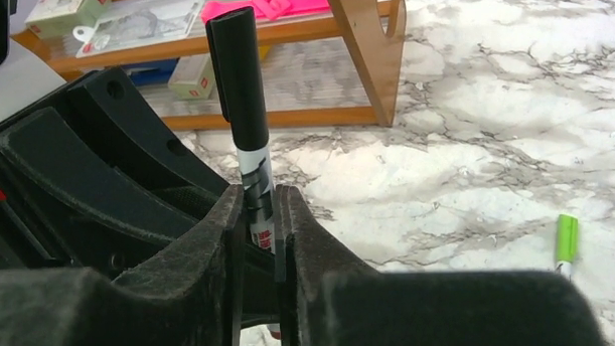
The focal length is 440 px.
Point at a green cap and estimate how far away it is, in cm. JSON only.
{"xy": [569, 223], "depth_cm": 35.8}
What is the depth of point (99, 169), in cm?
15.0
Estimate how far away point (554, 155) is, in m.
0.40
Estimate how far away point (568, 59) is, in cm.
44.8
